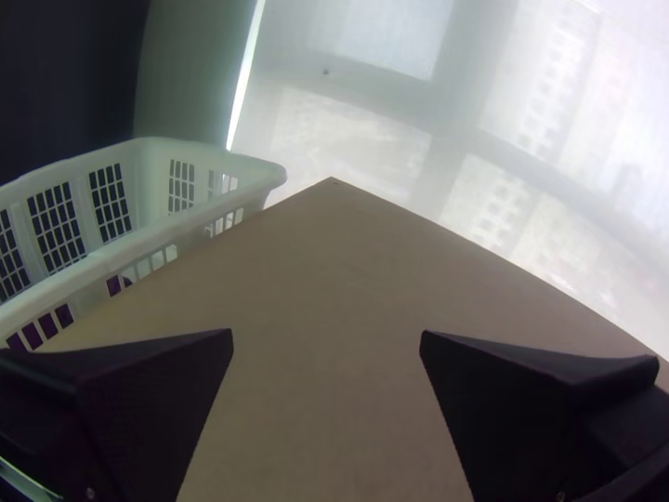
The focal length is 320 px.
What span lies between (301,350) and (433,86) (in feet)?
2.06

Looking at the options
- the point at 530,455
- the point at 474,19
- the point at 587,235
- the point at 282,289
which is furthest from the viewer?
the point at 587,235

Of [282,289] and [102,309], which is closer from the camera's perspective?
[102,309]

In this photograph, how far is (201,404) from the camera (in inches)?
3.17

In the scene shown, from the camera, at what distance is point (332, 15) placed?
616 mm

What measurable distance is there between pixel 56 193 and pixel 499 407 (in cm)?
69.2

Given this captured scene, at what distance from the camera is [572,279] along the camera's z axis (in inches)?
25.35

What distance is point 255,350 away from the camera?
9.50 inches

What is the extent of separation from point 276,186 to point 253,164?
8.5 cm

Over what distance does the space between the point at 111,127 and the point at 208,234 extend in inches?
39.71

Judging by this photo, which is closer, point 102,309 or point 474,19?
point 102,309

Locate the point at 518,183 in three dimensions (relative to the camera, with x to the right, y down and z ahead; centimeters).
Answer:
(42.2, -15.6, 63.9)

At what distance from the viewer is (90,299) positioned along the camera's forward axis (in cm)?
21.8

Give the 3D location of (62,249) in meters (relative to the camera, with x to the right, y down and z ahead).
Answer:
(-0.539, -0.006, 0.467)

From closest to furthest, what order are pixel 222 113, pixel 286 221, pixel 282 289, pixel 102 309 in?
pixel 102 309, pixel 282 289, pixel 286 221, pixel 222 113

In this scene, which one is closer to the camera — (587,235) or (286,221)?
(286,221)

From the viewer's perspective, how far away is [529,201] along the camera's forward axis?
643 mm

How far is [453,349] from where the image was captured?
86mm

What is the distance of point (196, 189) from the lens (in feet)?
1.90

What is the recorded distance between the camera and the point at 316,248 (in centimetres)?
38.6

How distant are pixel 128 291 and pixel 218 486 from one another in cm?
18.8

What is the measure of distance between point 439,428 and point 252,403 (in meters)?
0.15

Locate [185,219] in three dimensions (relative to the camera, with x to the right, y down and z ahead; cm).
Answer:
(-15.2, -3.3, 30.3)
